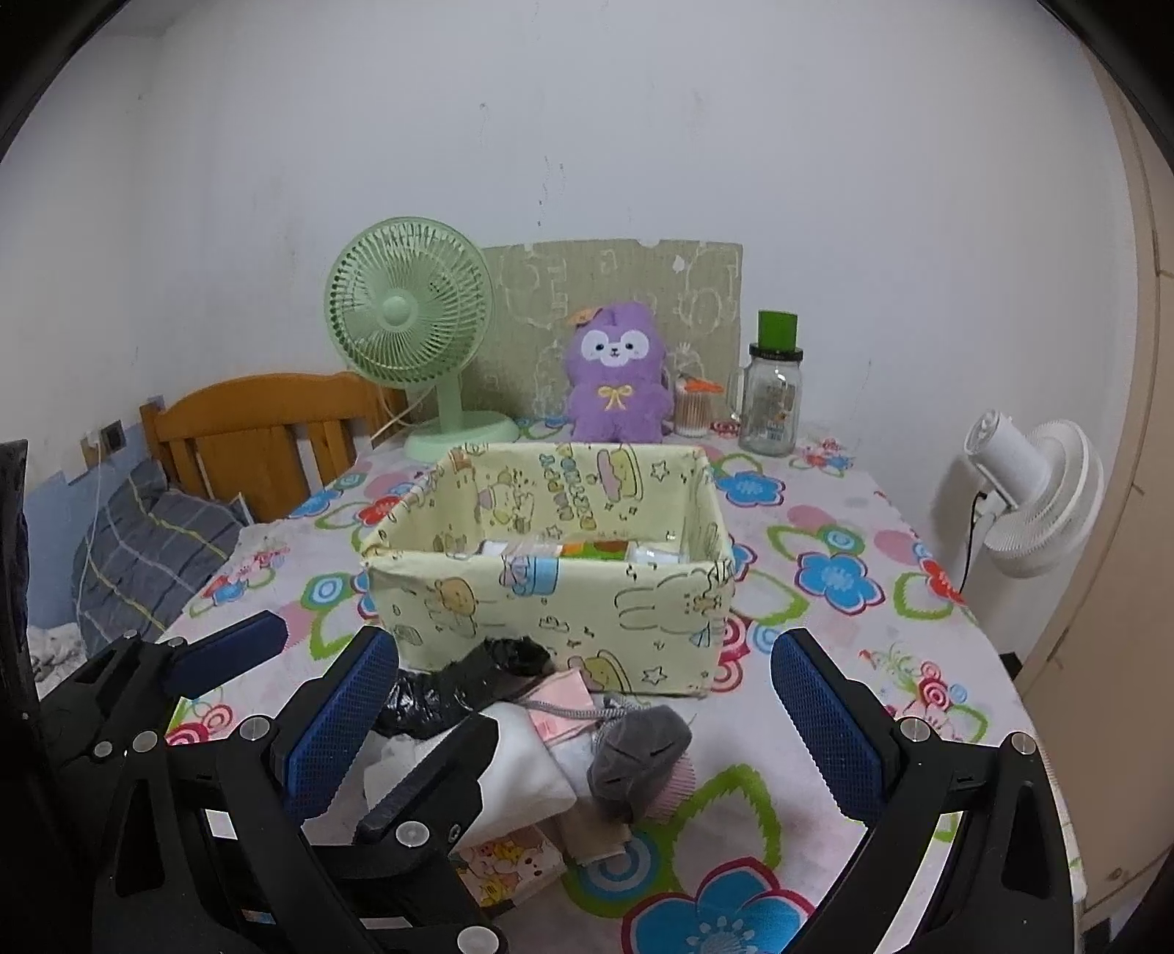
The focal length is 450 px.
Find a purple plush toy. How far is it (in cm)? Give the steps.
Location: (617, 402)
Edges: (568, 375), (661, 371)
Apparent size = √((661 - 568)² + (375 - 371)²) = 93 px
Physical size ≈ 12.6 cm
Distance = focal length × physical size / apparent size = 450 × 12.6 / 93 = 61.0 cm
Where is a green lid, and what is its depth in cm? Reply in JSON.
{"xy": [776, 326], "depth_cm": 48.9}
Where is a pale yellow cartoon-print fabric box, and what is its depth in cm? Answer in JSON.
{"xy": [642, 627], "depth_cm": 21.5}
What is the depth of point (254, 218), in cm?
58.8
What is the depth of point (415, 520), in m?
0.277
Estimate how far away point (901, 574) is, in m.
0.322
